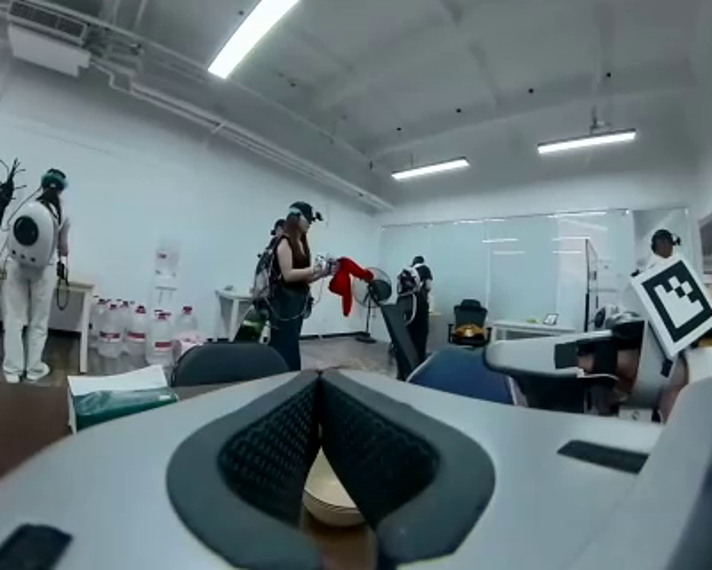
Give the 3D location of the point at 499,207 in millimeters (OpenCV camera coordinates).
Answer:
(2444, -1227, 4243)

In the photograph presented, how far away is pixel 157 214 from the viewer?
242.4 centimetres

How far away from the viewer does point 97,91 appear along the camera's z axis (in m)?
1.626

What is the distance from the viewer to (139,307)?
85.94 inches

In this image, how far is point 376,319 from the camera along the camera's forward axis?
520.7 cm

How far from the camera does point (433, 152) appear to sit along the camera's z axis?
176.84 inches

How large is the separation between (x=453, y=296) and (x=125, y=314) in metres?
4.587

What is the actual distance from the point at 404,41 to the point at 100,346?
4.483 metres

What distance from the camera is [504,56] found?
2305mm

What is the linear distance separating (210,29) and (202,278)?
9.479 feet

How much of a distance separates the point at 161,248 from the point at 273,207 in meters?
1.682

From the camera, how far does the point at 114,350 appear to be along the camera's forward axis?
1.925 m

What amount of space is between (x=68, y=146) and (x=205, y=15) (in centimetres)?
200.5

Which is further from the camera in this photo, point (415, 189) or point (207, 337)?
point (415, 189)

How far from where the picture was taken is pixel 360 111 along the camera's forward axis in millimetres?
3593

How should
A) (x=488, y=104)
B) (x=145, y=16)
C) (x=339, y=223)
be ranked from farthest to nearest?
(x=339, y=223), (x=488, y=104), (x=145, y=16)

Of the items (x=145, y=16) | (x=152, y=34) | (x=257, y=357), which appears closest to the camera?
(x=257, y=357)

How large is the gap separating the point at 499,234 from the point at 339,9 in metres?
3.908

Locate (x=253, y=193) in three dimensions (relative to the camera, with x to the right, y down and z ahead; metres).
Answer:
(-1.400, -1.252, 3.374)

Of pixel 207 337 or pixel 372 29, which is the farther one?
pixel 207 337

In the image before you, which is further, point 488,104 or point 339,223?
point 339,223

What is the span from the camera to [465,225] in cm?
456.0

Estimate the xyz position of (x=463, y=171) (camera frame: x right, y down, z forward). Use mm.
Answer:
(2038, -2013, 4603)
